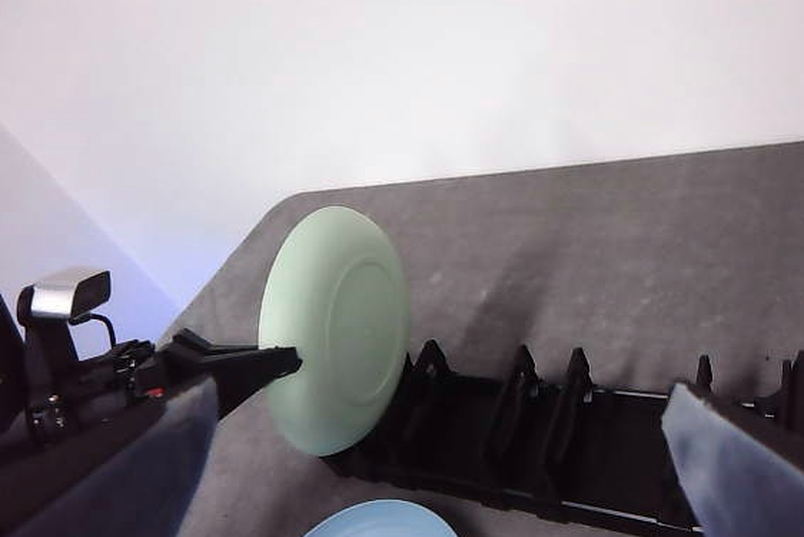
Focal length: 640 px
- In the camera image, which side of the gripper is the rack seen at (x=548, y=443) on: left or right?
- Right.
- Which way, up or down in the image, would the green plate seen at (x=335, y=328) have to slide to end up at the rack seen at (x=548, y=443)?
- Down.
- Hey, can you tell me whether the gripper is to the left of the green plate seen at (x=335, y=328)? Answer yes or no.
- No.
